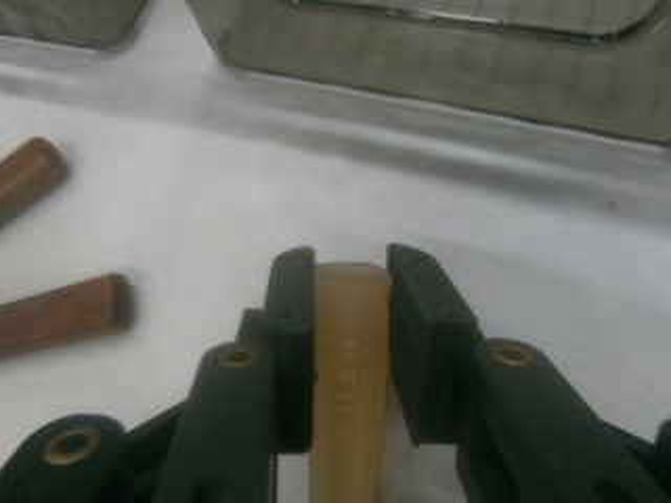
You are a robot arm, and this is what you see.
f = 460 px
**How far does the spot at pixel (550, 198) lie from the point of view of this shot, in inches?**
5 inches.

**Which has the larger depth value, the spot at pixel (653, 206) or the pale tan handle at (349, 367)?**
The spot at pixel (653, 206).

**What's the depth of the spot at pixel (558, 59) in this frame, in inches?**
4 inches.

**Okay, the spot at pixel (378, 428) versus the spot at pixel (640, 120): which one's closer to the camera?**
The spot at pixel (378, 428).

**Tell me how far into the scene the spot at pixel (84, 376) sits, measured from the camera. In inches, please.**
5 inches.

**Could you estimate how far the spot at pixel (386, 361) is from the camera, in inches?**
3 inches.

